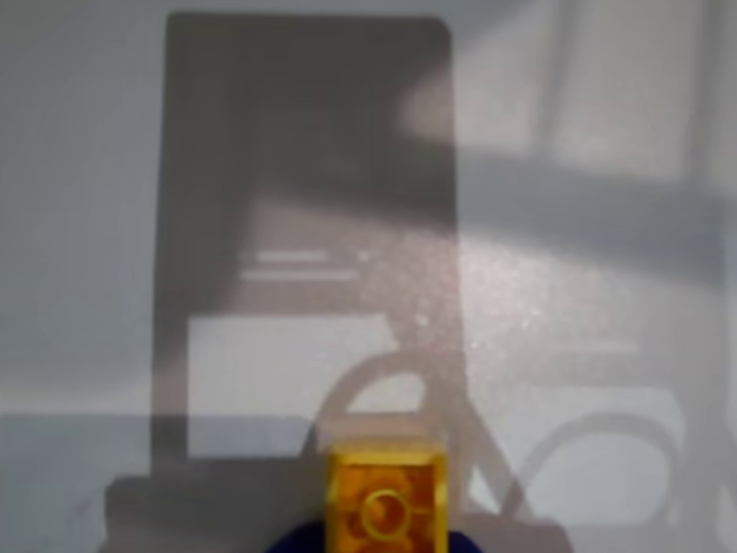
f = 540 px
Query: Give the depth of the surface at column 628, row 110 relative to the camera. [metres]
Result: 0.091 metres.
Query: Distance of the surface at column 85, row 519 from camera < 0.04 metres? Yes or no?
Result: No.
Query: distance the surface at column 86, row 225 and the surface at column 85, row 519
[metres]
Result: 0.046 metres.
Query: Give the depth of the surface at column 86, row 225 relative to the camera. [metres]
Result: 0.093 metres.
